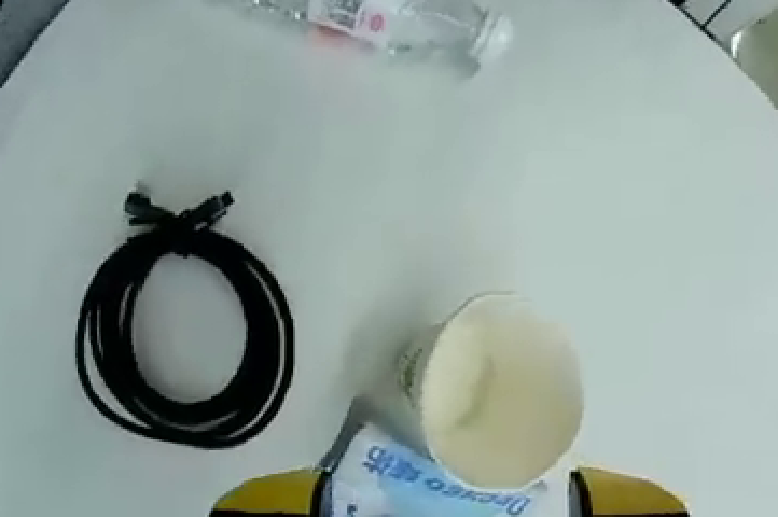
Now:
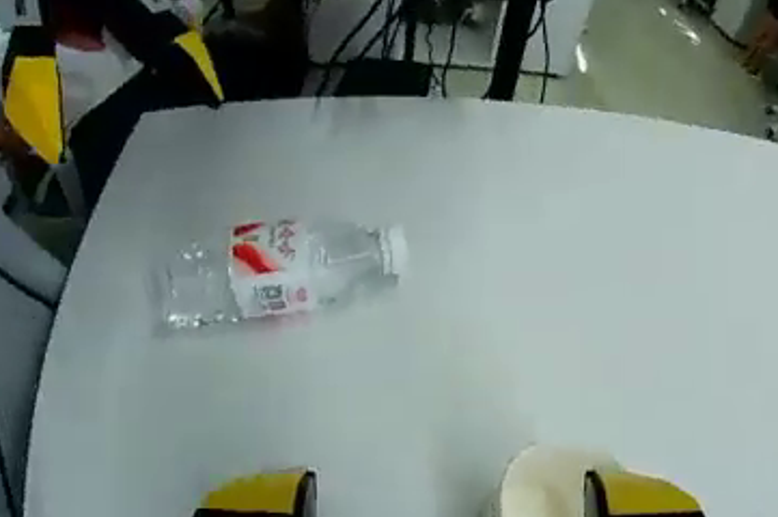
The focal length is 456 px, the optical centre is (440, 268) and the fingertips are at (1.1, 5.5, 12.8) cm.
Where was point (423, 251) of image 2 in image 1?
[513, 61]
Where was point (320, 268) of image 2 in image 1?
[410, 9]
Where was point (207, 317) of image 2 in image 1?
out of view
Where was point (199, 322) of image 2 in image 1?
[260, 0]
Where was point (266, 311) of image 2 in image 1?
[330, 22]
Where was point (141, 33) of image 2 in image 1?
out of view
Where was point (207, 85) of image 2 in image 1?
out of view
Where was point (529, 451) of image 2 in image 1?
[492, 299]
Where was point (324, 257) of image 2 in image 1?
[420, 3]
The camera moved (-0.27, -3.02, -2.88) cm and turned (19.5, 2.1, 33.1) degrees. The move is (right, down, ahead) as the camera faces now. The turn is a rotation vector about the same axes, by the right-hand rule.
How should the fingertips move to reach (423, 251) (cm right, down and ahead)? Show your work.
Match in image 1: (513, 61)
Lens distortion: too large to triangulate
Depth by eye ≈ 34.3 cm
Right of the camera = (x - centre x) × depth / focal length = (423 - 440) × 34.3 / 456 = -1.3 cm
Down from the camera = (y - centre y) × depth / focal length = (251 - 268) × 34.3 / 456 = -1.3 cm
From the fingertips = (right, down, depth) - fingertips = (-1.3, -1.3, 34.3) - (1.1, 5.5, 12.8) = (-2.4, -6.8, 21.5) cm
Between the fingers? no
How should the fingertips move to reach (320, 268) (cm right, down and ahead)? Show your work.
Match in image 1: (410, 9)
Lens distortion: too large to triangulate
Depth by eye ≈ 27.1 cm
Right of the camera ≈ -7.4 cm
Down from the camera ≈ 0.0 cm
From the fingertips = (right, down, depth) - fingertips = (-7.4, 0.0, 27.1) - (1.1, 5.5, 12.8) = (-8.5, -5.5, 14.3) cm
Between the fingers? no
